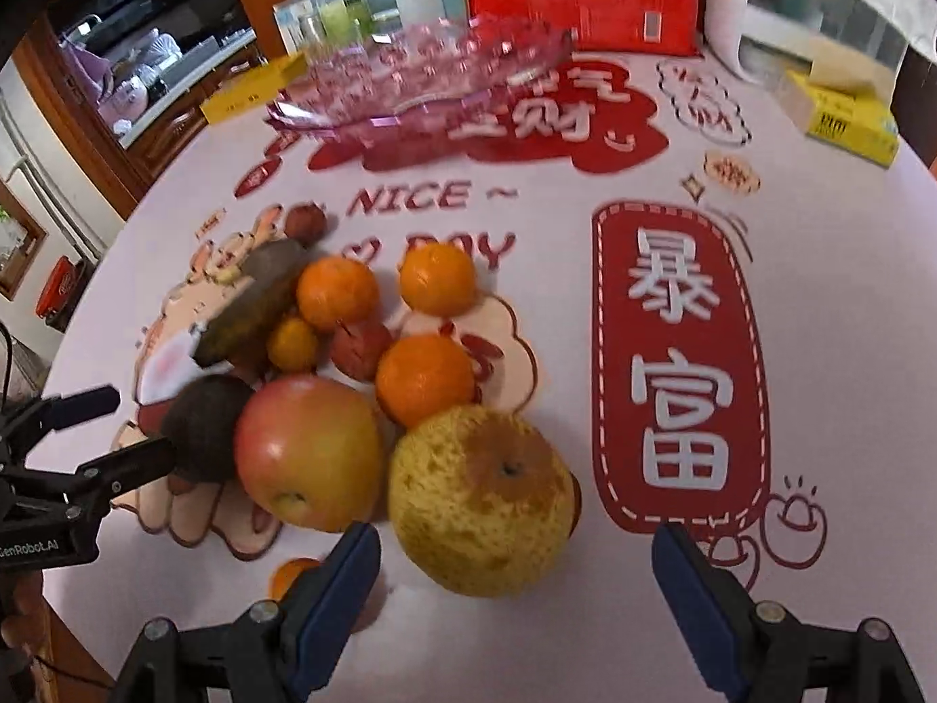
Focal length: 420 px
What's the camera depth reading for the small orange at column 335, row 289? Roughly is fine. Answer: 0.19m
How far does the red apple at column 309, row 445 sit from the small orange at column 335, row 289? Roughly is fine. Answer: 0.09m
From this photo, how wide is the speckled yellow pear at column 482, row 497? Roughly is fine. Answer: 0.06m
